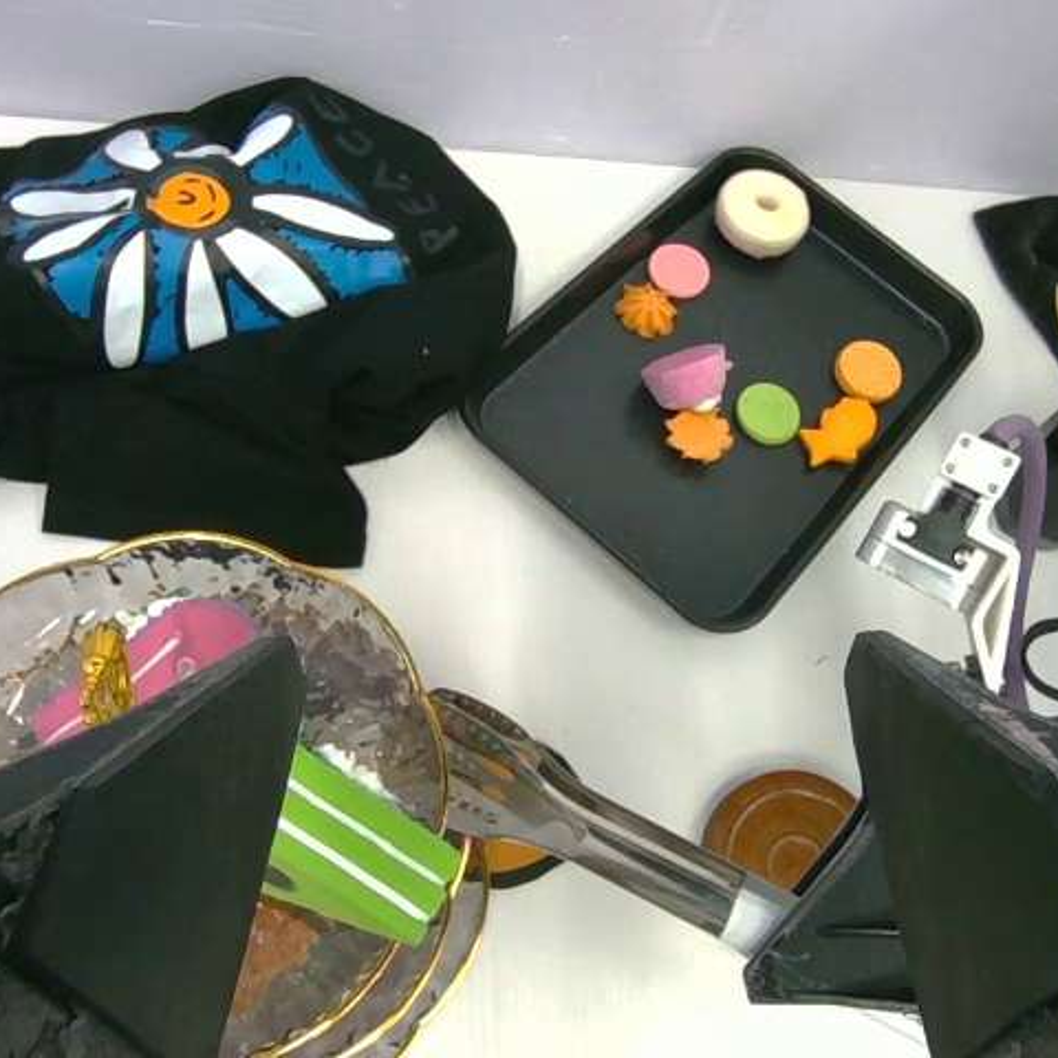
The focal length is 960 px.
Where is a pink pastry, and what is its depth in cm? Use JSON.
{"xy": [684, 380], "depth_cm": 61.0}
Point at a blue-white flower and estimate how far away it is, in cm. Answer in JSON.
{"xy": [190, 241], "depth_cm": 52.0}
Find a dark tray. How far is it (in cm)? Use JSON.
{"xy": [717, 530], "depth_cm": 61.2}
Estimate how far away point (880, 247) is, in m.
0.706
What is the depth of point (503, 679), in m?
0.550
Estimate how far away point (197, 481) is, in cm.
54.0
